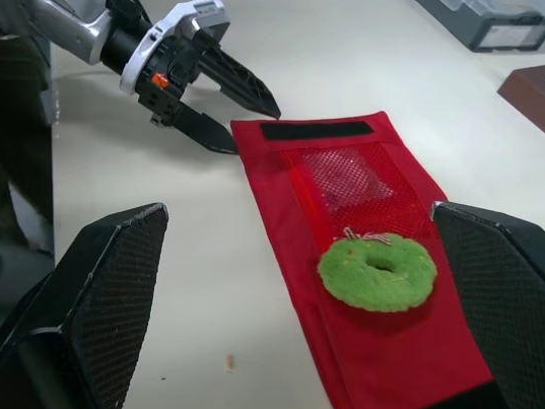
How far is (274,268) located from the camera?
303 millimetres

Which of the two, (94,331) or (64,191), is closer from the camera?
(94,331)

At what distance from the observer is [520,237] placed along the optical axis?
0.073 m

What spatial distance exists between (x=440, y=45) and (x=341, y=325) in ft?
1.609

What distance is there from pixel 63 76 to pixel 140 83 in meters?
0.153

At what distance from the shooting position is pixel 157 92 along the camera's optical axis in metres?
0.297

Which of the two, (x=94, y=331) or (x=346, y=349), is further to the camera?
(x=346, y=349)

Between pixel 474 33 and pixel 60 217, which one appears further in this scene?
pixel 474 33

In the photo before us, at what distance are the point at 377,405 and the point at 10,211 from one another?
75.8cm

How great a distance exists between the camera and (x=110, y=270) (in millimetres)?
68

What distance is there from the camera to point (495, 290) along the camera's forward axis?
77 mm

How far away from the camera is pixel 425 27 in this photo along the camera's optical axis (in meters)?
0.613

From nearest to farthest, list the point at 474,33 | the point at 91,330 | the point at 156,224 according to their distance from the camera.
the point at 91,330
the point at 156,224
the point at 474,33

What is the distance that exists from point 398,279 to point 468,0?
1.697 ft

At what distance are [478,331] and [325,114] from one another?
1.193 feet

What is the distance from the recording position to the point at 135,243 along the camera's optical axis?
0.263 feet

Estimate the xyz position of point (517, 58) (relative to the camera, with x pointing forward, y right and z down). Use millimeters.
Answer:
(605, 376, -225)

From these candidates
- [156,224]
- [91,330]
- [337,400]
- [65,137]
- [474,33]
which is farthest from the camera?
[474,33]

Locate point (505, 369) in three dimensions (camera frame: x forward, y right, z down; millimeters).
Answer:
(76, 44, 31)

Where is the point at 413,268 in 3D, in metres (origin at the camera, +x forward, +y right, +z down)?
(0.272, 0.096, 0.044)

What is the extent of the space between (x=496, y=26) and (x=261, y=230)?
0.500 metres

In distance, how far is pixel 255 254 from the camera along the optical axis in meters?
0.308

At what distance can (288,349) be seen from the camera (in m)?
0.267
